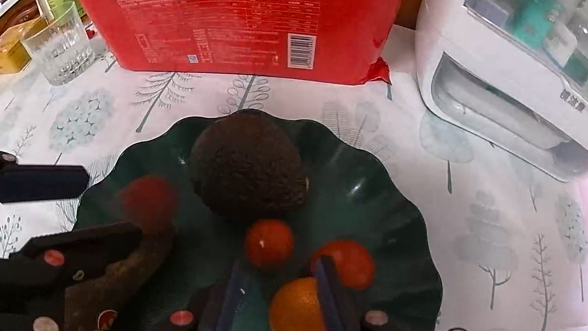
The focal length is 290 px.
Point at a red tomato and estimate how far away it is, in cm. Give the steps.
Location: (269, 239)
Opposite edges: (245, 243), (293, 243)
Apparent span = 293 - 245 = 48 px
Real span ≈ 2.6 cm
Depth = focal length · real span / apparent span = 290 · 2.6 / 48 = 15.7 cm
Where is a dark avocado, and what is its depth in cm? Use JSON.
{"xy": [246, 165], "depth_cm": 14.5}
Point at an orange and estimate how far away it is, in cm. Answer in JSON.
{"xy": [295, 317], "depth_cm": 12.2}
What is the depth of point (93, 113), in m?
0.242
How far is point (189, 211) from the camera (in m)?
0.185
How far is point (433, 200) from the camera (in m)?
0.197
